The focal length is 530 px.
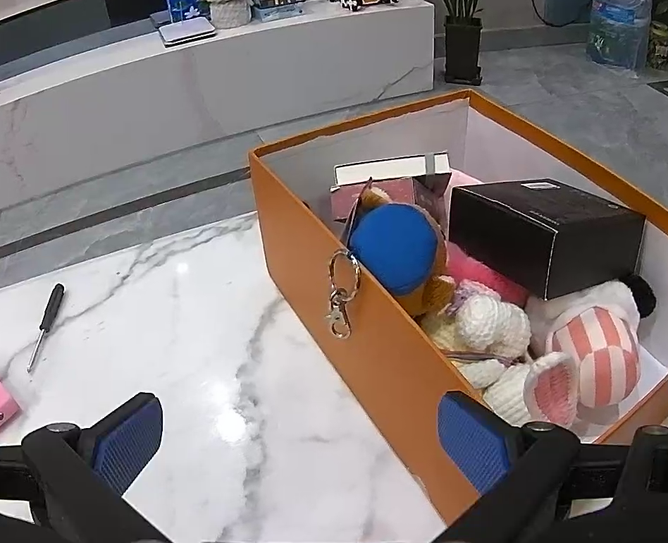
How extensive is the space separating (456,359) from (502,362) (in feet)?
0.098

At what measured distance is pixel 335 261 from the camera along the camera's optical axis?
0.966 feet

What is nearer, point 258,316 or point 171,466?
point 171,466

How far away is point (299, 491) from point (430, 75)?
5.080ft

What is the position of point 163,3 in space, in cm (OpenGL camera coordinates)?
(-50.3, 81.3, -138.3)

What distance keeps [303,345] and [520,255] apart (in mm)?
175

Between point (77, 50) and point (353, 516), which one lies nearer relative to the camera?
point (353, 516)

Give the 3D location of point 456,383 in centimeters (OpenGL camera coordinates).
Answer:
(5.4, -4.9, -22.4)

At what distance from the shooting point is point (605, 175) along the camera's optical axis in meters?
0.336

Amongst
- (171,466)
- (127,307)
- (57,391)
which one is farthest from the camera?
(127,307)

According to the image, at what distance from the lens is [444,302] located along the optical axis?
30.6cm

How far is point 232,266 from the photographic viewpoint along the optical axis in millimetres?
465

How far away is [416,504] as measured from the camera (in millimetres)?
299

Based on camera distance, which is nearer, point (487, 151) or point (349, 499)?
point (349, 499)

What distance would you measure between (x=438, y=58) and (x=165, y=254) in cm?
162.6

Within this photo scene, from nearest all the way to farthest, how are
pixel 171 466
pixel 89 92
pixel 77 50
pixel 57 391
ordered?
pixel 171 466 → pixel 57 391 → pixel 89 92 → pixel 77 50

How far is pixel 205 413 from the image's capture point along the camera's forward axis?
13.88 inches

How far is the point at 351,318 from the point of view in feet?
1.015

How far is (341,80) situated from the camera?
149.9 centimetres

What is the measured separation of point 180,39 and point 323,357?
1.200 meters

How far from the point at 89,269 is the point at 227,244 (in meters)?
0.140

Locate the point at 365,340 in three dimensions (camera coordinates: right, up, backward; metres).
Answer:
(0.018, -0.040, -0.306)

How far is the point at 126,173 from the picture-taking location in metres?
1.368
